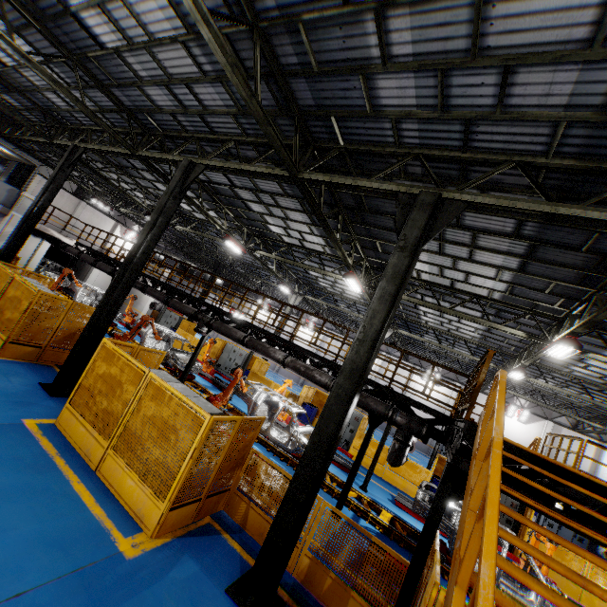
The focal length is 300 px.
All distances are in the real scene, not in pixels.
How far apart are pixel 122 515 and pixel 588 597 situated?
17125 millimetres

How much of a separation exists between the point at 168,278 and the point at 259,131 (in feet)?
31.3

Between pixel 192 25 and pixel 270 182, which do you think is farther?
pixel 270 182

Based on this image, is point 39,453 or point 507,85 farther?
point 39,453

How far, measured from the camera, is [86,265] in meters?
25.9

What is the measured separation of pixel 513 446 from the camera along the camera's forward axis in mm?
4941

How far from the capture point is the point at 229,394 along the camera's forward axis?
11289mm

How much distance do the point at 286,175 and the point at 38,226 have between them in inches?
747

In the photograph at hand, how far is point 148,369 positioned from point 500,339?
1696cm

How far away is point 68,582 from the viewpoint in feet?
13.1

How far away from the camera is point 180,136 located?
1075 cm

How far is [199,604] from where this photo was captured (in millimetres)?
4551

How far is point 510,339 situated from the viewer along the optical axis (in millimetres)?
15484

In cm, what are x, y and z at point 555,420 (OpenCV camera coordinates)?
(2291, 1066, 2761)

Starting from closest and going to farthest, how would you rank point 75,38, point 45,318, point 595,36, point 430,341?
point 595,36
point 75,38
point 45,318
point 430,341

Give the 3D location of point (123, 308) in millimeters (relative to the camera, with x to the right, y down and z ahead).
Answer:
(-16341, 474, 27594)

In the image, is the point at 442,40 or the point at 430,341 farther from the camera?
the point at 430,341

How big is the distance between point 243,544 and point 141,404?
3556mm

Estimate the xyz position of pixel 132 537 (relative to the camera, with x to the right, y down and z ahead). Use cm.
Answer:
(-290, 397, 515)

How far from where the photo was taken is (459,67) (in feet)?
16.0

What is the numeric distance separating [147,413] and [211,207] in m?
13.7

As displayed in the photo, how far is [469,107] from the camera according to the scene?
17.7 ft

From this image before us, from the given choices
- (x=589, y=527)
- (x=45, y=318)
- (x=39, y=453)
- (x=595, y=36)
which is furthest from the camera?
(x=45, y=318)
